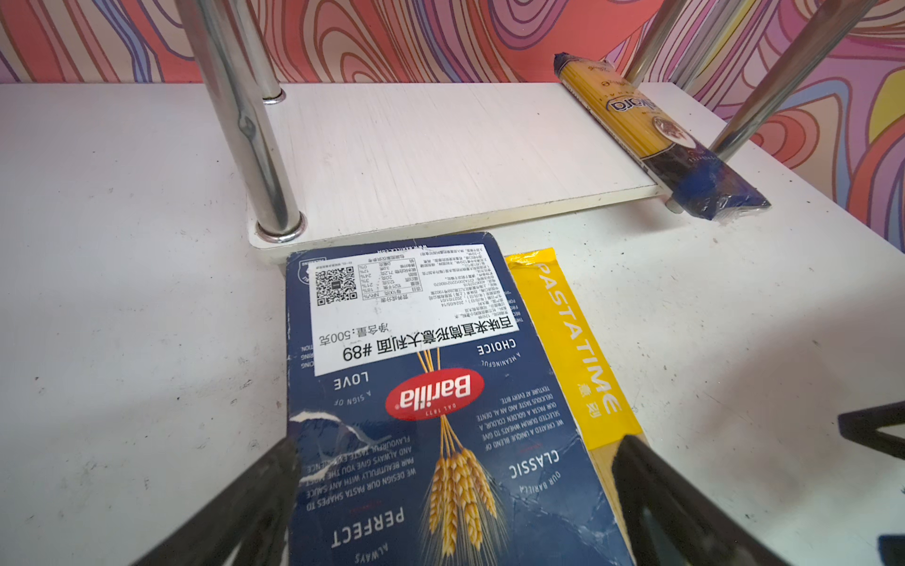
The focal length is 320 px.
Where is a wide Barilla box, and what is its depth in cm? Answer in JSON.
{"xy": [448, 470], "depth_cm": 14.4}
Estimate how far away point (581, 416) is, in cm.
20.5
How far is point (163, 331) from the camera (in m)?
0.223
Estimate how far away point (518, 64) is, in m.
0.572
